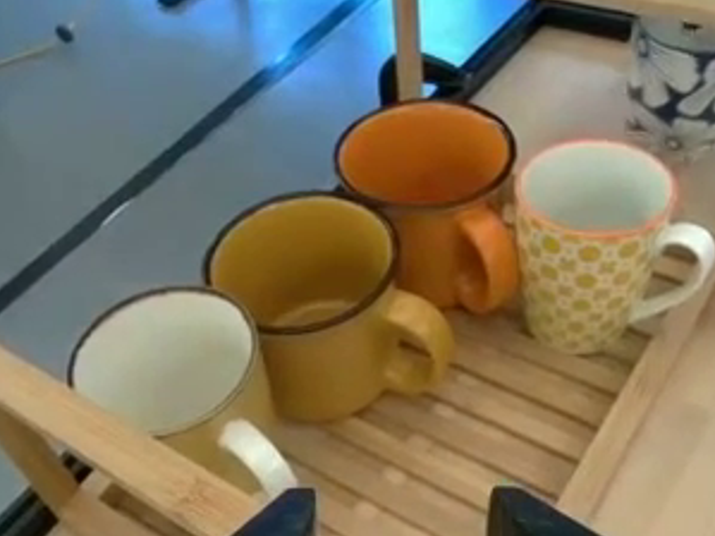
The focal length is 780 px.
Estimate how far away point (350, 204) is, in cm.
46.2
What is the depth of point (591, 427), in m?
0.455
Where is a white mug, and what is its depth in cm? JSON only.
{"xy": [168, 369], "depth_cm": 37.6}
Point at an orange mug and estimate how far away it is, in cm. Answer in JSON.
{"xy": [429, 149], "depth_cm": 51.7}
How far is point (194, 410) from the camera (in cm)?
35.6
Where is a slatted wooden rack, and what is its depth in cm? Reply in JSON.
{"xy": [529, 419], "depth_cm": 46.5}
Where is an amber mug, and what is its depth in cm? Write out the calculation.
Pixel: (302, 262)
Opposite edges: (271, 203), (378, 395)
Size in pixels = √((378 − 271)² + (395 − 203)²) = 220 px
Actual size ≈ 13.3 cm
Depth = focal length × actual size ÷ size in pixels = 780 × 13.3 ÷ 220 = 47.2 cm
